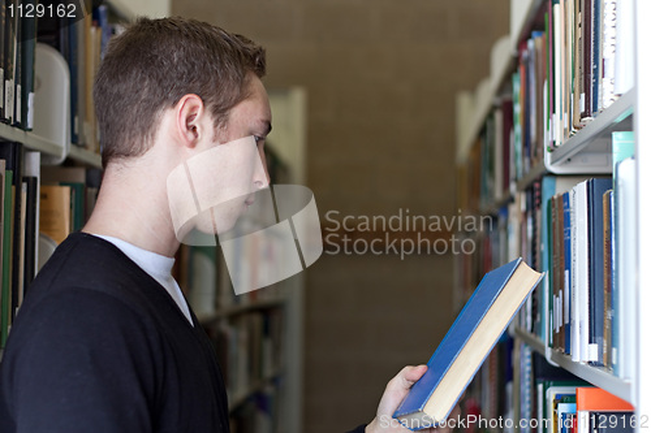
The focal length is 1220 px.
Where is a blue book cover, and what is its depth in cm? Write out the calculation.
Pixel: (596, 267)
Opposite edges: (595, 364), (596, 178)
Size in the image = sqrt((596 - 595)^2 + (364 - 178)^2) = 186 px
Physical size: about 25.6 cm
Depth = focal length * physical size / size in the image = 1220 * 25.6 / 186 = 167.9 cm
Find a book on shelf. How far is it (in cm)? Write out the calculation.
Pixel: (625, 267)
Opposite edges: (623, 376), (625, 160)
Size in the image = sqrt((625 - 623)^2 + (376 - 160)^2) = 216 px
Physical size: about 26.9 cm
Depth = focal length * physical size / size in the image = 1220 * 26.9 / 216 = 151.9 cm
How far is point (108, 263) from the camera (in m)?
1.566
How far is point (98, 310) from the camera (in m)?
1.486
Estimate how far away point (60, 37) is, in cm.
226.0
